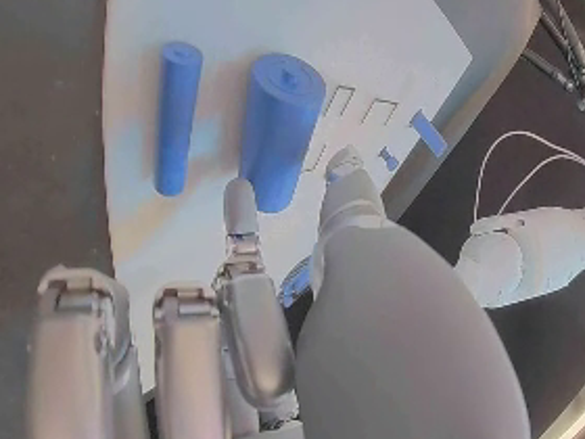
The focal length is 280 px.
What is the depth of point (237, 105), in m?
0.123
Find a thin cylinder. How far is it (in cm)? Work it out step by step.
Position in the image: (176, 113)
Edge pixels: (174, 196), (182, 43)
Size in the image = sqrt((182 - 174)^2 + (196 - 43)^2) = 153 px
Real size: about 5.0 cm
Depth = focal length * real size / size in the image = 280 * 5.0 / 153 = 9.2 cm
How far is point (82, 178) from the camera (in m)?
0.093
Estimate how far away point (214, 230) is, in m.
0.181
